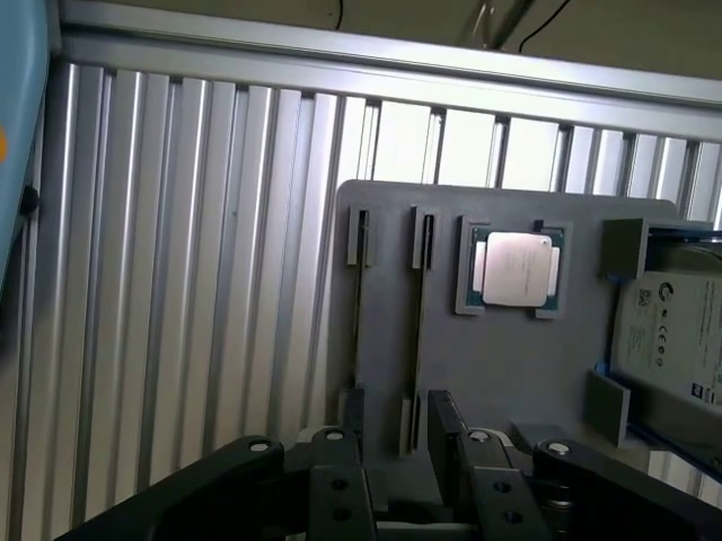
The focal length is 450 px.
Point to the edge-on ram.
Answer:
[420,326]

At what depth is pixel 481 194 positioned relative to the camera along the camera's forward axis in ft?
0.873

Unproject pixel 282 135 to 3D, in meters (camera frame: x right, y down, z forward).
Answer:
(-0.048, -0.086, 0.273)

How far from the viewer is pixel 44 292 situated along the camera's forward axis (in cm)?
27.8

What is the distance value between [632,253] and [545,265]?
44 millimetres

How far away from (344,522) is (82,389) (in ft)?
0.900

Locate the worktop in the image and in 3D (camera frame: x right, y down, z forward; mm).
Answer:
[169,282], at (-119, 4, 278)

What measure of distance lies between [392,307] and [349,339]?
0.033m

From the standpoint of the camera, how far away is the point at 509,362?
0.895ft

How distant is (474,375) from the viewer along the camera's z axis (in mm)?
273

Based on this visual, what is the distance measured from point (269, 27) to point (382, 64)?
72mm

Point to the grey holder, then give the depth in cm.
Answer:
[495, 373], 27.3 cm

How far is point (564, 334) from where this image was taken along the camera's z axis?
272mm

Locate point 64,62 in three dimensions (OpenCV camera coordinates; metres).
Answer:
(-0.179, -0.130, 0.267)

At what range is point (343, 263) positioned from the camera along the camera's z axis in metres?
0.272

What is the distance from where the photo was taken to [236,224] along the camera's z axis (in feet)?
0.910

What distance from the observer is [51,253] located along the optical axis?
276mm
